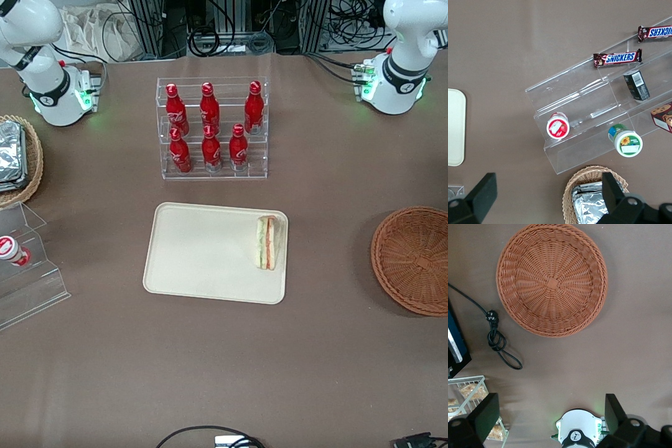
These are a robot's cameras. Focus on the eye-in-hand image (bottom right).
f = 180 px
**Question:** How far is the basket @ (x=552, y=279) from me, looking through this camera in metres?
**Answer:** 0.51 m

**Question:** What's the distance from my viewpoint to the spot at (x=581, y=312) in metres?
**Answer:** 0.53 m

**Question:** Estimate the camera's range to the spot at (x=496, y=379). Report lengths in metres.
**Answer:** 0.70 m

